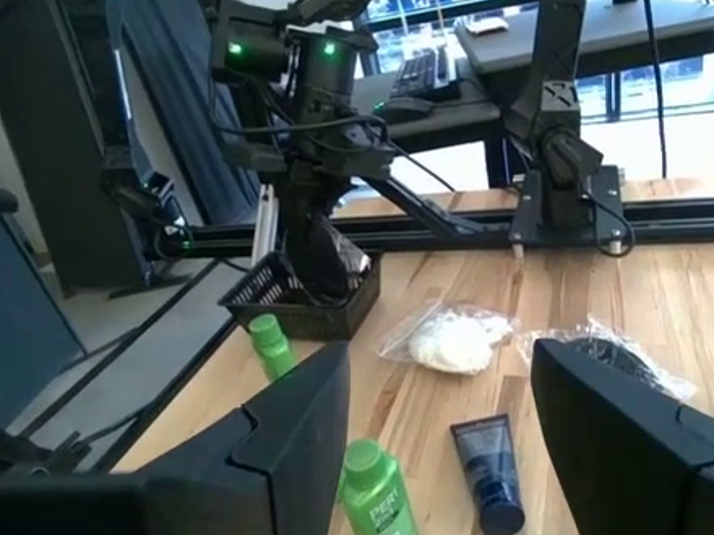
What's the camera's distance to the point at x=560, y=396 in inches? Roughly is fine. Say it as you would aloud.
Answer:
Three inches
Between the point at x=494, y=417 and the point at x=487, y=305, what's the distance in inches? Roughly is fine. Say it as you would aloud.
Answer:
Six inches
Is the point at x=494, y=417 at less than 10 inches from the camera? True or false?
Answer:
False
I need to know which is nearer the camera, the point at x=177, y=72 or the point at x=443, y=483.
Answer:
The point at x=443, y=483
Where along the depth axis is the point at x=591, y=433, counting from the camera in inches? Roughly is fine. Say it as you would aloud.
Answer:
Three inches
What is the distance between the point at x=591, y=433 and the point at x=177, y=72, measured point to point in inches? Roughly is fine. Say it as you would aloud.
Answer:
One hundred twenty inches
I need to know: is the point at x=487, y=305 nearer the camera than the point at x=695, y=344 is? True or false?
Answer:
False
